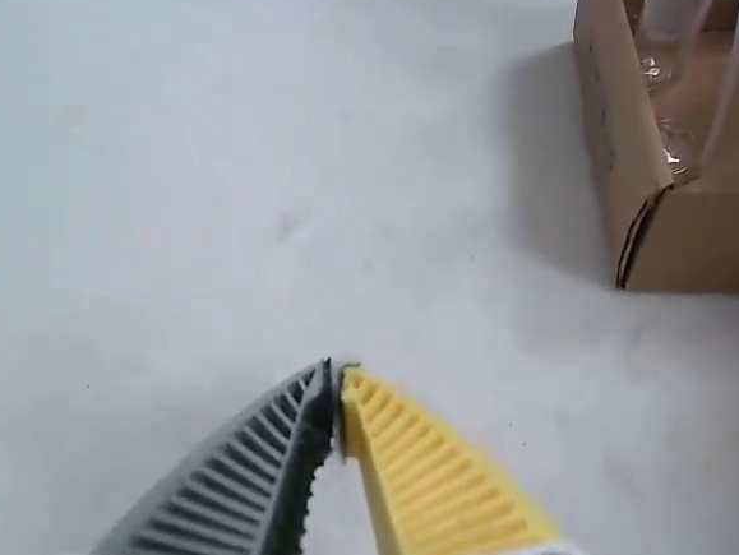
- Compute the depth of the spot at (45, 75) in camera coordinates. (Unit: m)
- 0.317 m
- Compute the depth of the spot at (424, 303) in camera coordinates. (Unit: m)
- 0.198 m
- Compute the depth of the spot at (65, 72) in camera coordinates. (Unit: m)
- 0.315 m
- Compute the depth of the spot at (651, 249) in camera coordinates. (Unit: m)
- 0.168 m
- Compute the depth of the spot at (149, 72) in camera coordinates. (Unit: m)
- 0.302 m
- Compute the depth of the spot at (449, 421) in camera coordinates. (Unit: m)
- 0.171 m
